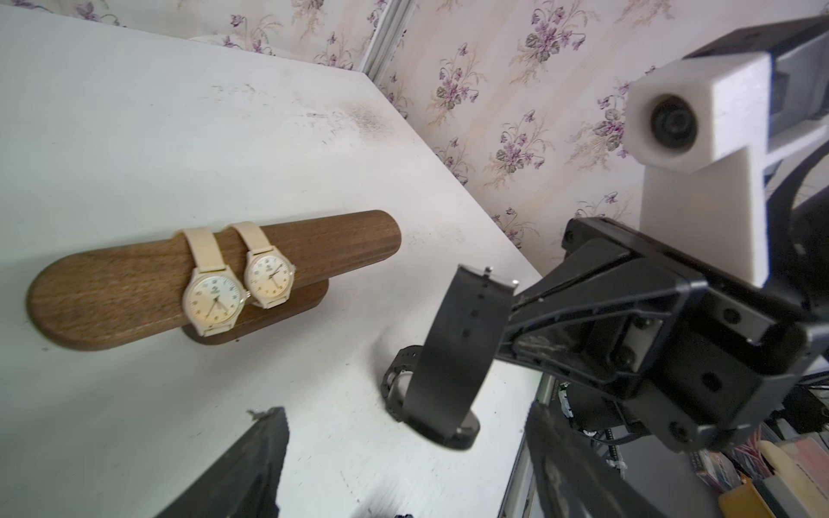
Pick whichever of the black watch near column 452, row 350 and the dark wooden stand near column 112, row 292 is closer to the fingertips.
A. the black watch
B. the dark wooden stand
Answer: A. the black watch
